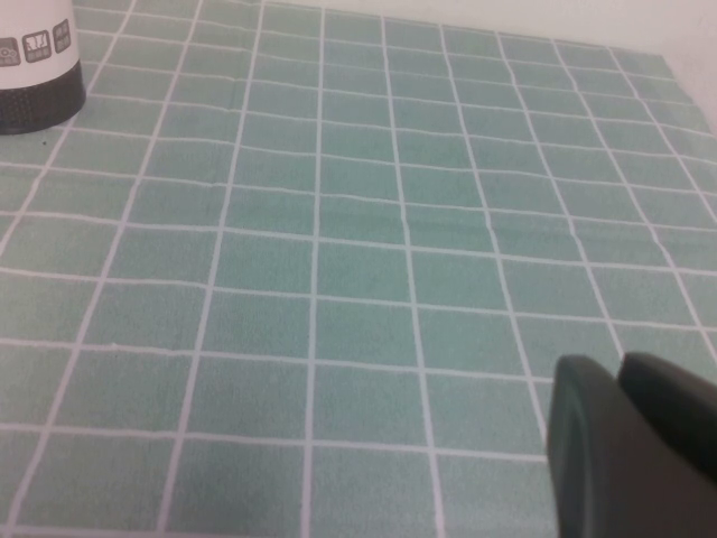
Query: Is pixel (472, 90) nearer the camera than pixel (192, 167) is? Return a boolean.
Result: false
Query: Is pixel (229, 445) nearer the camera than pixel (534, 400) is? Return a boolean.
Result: true
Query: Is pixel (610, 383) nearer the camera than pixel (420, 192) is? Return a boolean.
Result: true
